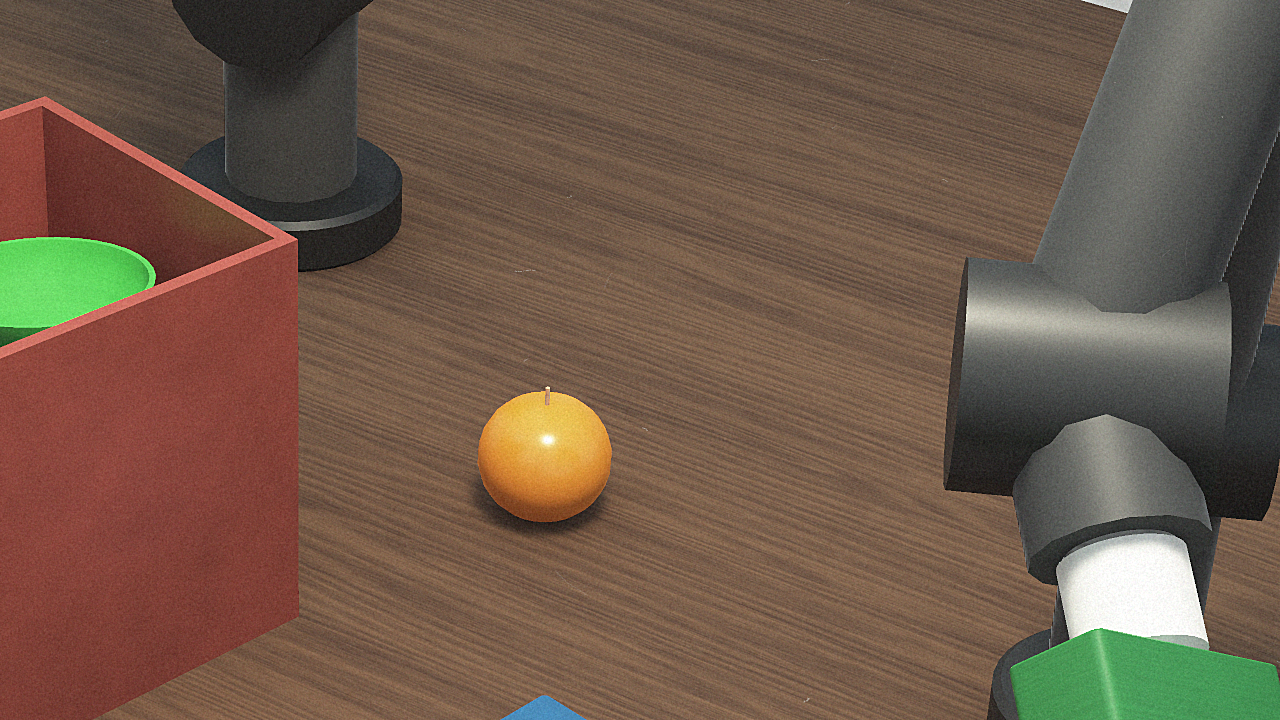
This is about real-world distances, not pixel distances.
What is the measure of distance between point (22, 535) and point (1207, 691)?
0.572m

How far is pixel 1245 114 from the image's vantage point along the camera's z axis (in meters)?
1.157

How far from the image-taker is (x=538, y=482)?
5.349 feet

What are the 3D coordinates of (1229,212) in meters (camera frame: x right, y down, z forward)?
(0.223, -0.056, 1.165)

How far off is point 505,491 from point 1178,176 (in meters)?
0.574

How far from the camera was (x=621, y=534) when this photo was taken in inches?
65.48

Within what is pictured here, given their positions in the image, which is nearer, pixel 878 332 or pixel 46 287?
pixel 46 287

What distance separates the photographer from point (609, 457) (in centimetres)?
165.5

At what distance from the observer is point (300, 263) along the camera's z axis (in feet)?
6.179

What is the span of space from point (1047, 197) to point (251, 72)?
53.6cm

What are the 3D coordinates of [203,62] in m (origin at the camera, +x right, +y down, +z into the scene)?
(-0.302, -0.206, 2.137)

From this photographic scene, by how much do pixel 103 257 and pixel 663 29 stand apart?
0.771 metres

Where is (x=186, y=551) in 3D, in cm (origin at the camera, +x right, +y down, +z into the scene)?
(-22.1, 9.3, 150.1)

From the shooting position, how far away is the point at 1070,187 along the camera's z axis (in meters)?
1.180

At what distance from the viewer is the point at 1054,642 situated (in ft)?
4.873

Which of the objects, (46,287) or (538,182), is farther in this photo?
(538,182)

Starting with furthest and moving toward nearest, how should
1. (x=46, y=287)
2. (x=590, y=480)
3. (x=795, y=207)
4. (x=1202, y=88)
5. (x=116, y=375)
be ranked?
(x=795, y=207) > (x=590, y=480) > (x=46, y=287) > (x=116, y=375) > (x=1202, y=88)

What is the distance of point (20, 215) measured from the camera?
1.596 meters

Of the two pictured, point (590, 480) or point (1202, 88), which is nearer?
point (1202, 88)

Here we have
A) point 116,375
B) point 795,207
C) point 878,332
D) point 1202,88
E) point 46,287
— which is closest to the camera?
point 1202,88

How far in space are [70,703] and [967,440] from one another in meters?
0.532

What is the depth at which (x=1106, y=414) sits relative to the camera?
3.766ft

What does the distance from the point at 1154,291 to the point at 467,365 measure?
28.12 inches
